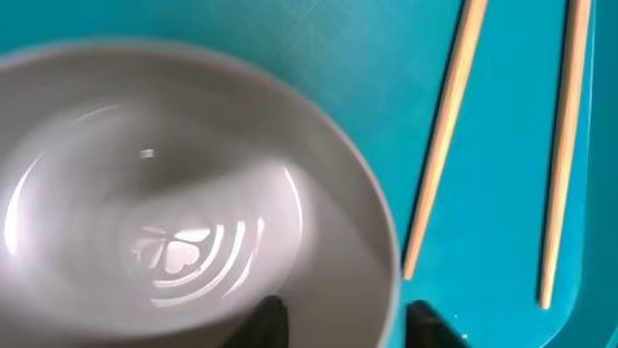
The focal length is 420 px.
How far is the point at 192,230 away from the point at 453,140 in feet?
0.32

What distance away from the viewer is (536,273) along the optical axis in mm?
173

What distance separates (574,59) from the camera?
0.503ft

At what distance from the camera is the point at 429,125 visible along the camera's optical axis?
0.15m

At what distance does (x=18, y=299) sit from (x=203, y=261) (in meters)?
0.05

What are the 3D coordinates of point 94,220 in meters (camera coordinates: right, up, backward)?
(-0.064, -0.014, -0.133)

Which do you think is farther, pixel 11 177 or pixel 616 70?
pixel 616 70

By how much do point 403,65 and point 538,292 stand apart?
0.379 feet

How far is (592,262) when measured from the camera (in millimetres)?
173

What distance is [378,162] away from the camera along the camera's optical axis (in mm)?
153

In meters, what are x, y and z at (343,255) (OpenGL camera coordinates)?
(0.012, -0.027, -0.141)

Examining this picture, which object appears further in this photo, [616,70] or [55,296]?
[616,70]

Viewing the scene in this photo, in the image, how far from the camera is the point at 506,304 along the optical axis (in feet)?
0.57

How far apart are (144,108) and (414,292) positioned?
0.12 meters

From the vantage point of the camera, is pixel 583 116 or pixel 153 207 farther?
pixel 583 116

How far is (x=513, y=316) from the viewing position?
0.18 metres

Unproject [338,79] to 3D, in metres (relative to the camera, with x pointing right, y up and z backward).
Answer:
(0.010, 0.032, -0.145)

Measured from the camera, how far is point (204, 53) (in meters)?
0.14

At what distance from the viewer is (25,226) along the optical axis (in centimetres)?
12.8

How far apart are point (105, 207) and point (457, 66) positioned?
12.5cm

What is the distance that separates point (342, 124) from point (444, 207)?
5.2cm
